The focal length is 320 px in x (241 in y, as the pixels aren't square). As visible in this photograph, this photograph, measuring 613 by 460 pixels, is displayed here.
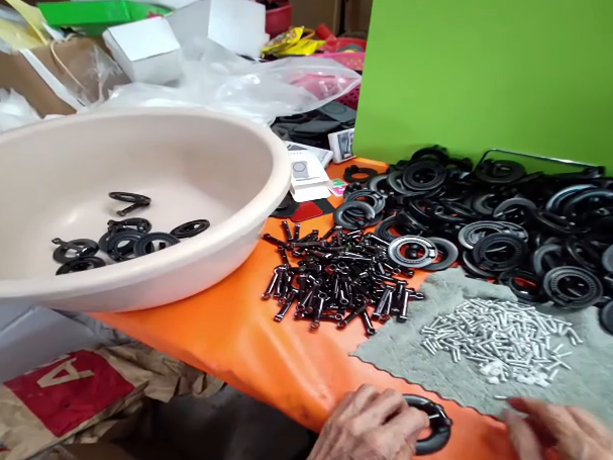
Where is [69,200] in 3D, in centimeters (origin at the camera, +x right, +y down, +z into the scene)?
(-33.6, -5.4, 45.0)

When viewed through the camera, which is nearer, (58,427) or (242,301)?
(242,301)

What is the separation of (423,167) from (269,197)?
0.304 m

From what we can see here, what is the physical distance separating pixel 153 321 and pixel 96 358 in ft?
1.357

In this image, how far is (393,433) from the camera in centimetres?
18.9

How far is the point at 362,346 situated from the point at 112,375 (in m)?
0.564

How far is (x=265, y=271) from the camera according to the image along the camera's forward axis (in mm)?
394

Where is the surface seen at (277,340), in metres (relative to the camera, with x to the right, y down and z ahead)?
(-0.031, 0.154, 0.312)

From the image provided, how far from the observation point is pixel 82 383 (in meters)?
0.529

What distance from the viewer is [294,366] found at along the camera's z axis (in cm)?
28.6

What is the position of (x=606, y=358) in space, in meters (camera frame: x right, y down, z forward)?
(0.297, 0.167, 0.300)

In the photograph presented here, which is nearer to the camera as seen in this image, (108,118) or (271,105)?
(108,118)

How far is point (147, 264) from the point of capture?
0.737ft

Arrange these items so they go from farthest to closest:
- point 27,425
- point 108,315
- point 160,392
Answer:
point 160,392
point 27,425
point 108,315

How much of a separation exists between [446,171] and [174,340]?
471 millimetres

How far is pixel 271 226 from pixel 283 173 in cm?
15.9

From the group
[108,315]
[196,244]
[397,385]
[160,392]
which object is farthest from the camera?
[160,392]

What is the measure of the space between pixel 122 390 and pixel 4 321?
0.952 feet

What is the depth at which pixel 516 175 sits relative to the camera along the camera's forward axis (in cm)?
47.0

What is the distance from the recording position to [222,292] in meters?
0.365

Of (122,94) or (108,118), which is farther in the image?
(122,94)

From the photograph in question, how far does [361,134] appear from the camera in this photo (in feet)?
1.911

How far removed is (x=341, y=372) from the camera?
0.923 feet
